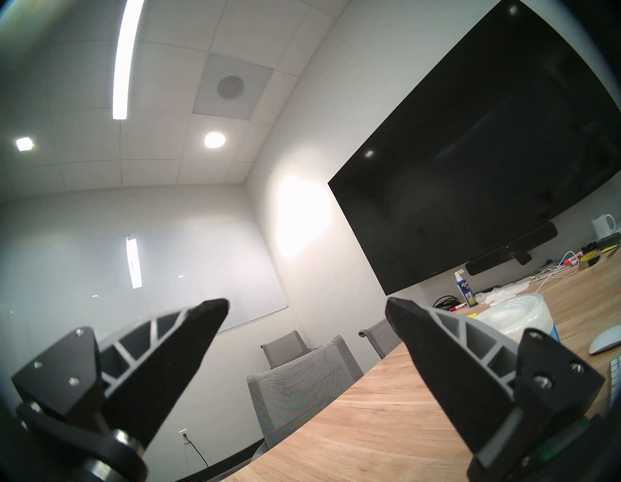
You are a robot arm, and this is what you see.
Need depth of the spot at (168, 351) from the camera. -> 7 centimeters.
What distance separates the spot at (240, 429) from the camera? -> 192 centimeters.
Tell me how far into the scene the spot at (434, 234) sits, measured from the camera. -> 128 centimeters.
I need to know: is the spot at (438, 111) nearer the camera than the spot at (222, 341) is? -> Yes.
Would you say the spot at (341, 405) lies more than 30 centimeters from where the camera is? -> Yes.
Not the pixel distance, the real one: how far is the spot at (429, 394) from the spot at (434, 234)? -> 94 centimeters.
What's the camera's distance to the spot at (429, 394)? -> 54 centimeters.
